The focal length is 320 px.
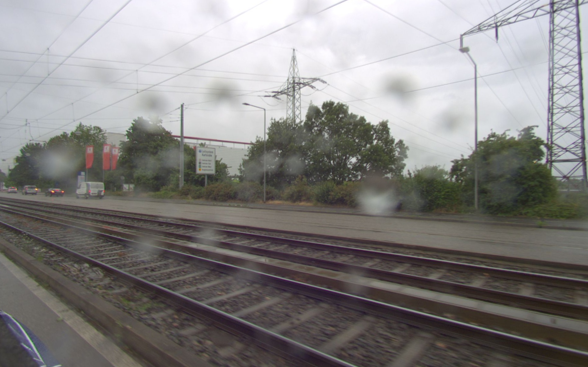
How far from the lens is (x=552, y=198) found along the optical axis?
16967mm

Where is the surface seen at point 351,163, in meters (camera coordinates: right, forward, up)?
(6.28, 35.25, 2.19)

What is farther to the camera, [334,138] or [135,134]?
[135,134]

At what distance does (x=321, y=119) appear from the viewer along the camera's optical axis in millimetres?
36506

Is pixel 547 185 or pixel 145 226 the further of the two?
pixel 547 185

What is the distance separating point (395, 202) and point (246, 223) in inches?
457

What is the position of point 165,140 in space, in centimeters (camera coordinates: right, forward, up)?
(-2394, 5905, 787)

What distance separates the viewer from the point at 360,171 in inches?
1295

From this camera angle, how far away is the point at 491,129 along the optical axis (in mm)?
26779

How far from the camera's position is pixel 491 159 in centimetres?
1786

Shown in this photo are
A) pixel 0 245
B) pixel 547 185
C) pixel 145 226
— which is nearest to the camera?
pixel 0 245

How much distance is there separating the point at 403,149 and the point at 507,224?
2100 cm

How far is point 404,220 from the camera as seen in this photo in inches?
696

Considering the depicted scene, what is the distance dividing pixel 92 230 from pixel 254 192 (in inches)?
761

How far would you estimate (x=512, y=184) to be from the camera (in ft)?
57.0

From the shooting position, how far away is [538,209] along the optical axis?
16.8 m

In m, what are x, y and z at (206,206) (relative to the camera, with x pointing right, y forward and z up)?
(-8.02, 29.38, -2.06)

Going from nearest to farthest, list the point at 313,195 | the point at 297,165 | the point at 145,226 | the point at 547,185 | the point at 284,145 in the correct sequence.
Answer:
1. the point at 145,226
2. the point at 547,185
3. the point at 313,195
4. the point at 297,165
5. the point at 284,145

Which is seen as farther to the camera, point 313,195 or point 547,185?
point 313,195

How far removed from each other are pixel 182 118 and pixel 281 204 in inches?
777

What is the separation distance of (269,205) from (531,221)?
60.3 feet

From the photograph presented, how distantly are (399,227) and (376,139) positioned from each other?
22.8m

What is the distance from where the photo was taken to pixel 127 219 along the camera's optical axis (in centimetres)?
1557
